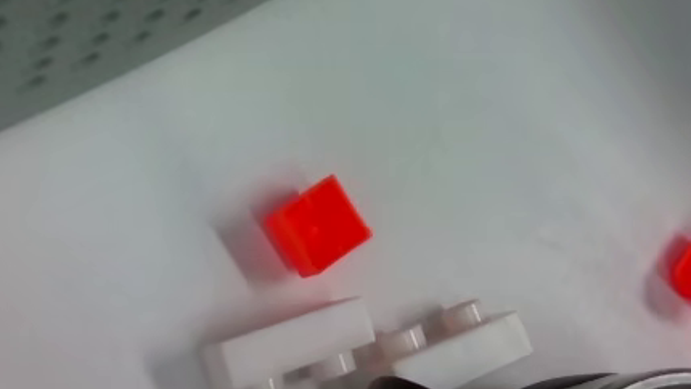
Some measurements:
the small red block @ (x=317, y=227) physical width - 1.9 cm
